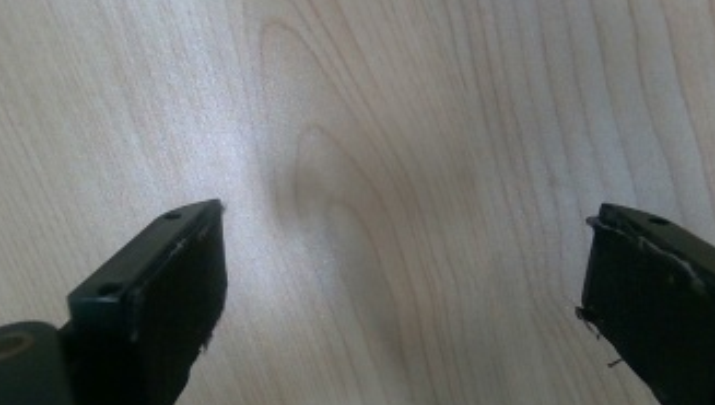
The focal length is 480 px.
Along the camera's viewing axis, the point at (211, 64) is 5.1 inches out.
The range from the camera to the point at (350, 171) is 5.3 inches.
From the look of it, the point at (276, 294) is 5.6 inches from the camera.
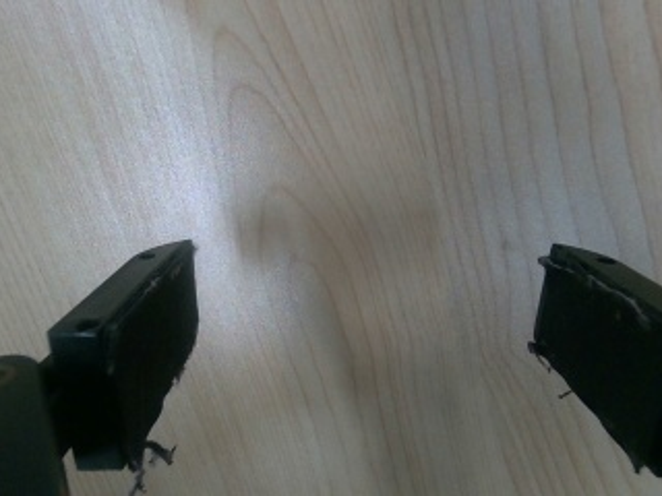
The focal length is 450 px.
Along the camera's viewing axis, the point at (92, 306) is 2.7 inches out.
The range from the camera to the point at (425, 313) is 5.5 inches.
From the look of it, the point at (400, 50) is 4.9 inches from the camera.
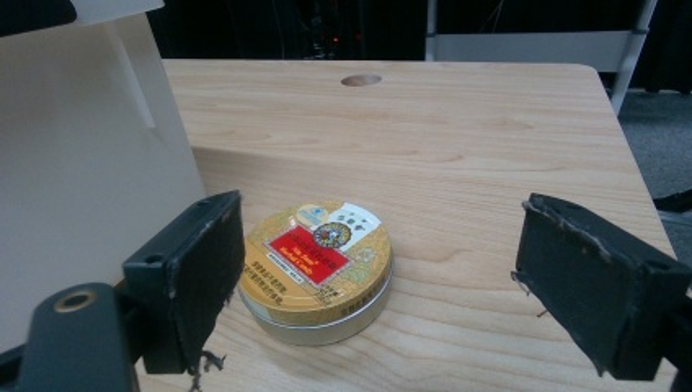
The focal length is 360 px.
Along the camera's viewing axis, the point at (523, 38) is 46.9 inches out.
The range from the camera to the point at (279, 301) is 5.4 inches.
From the look of it, the point at (229, 116) is 14.8 inches from the camera.
